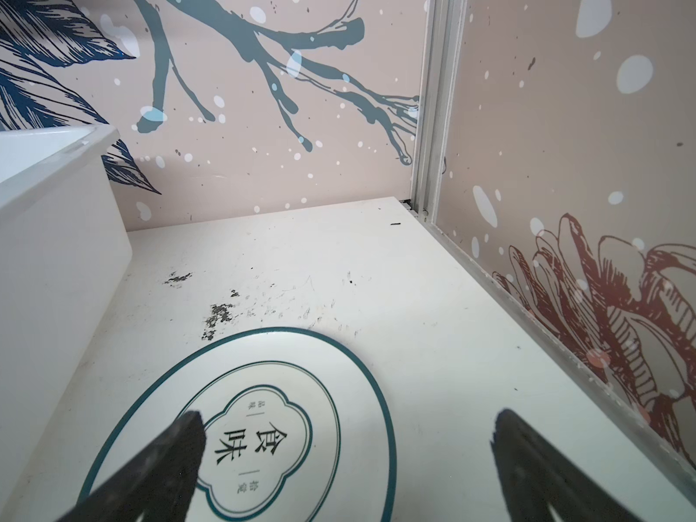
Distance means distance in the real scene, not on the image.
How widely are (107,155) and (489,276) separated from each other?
1.819ft

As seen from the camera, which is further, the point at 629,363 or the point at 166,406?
the point at 629,363

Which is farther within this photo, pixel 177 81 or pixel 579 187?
pixel 177 81

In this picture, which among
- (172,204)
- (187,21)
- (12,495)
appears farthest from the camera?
(172,204)

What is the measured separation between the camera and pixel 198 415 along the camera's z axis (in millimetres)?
92

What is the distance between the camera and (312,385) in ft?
0.77

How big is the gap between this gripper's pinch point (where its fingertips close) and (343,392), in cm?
14.0

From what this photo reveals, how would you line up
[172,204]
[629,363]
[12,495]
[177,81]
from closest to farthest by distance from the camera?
[12,495], [629,363], [177,81], [172,204]

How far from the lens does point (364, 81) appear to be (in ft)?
1.43

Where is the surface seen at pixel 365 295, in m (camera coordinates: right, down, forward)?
(0.019, 0.035, 0.319)

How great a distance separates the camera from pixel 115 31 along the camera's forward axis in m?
0.35

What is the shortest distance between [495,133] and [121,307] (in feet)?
1.50

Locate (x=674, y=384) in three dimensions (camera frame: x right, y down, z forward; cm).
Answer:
(25.1, 8.9, 22.6)

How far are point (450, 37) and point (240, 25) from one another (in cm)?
27.9

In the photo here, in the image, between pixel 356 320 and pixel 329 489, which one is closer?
pixel 329 489

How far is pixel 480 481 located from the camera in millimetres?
182

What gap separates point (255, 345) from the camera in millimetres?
261

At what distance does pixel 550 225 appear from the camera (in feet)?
0.99

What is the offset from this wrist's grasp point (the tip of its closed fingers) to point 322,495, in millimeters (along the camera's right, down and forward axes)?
(-15, 82, 82)

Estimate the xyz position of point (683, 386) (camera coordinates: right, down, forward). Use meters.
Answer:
(0.252, 0.088, 0.220)

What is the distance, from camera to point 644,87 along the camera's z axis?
0.21 metres

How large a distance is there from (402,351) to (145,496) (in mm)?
214

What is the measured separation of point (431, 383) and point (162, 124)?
45.2 cm

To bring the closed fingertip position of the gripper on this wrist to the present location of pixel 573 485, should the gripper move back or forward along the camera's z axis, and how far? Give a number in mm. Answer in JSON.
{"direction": "back", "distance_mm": 30}

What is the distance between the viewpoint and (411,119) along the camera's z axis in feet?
1.57

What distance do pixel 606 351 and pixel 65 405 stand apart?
1.489ft

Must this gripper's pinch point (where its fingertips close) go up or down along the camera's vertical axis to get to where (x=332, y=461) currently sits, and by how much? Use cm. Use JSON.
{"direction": "down", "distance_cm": 7.2}
